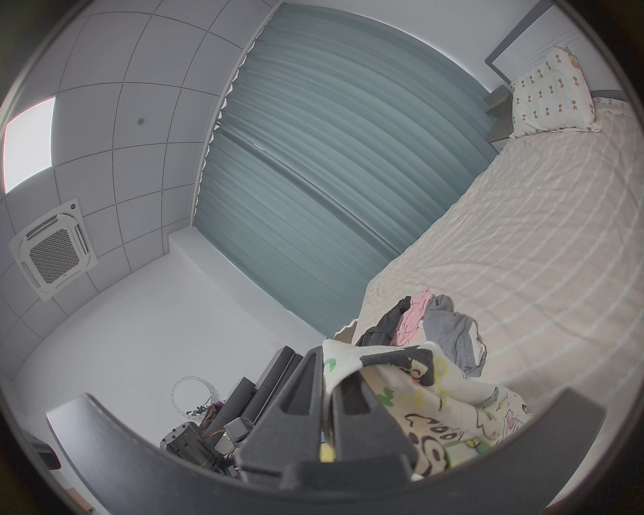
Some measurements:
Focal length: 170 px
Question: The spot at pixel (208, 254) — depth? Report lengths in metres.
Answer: The camera is 2.309 m from the spot at pixel (208, 254).

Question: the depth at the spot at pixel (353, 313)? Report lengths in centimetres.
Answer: The depth is 215.5 cm.

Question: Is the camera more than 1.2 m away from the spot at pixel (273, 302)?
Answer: yes

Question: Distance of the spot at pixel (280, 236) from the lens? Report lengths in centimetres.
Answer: Looks like 197.0 cm.

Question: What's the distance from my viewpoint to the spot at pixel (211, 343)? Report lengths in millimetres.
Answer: I'd estimate 1893 mm.

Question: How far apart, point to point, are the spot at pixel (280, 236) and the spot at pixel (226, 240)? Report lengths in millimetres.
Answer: approx 963 mm

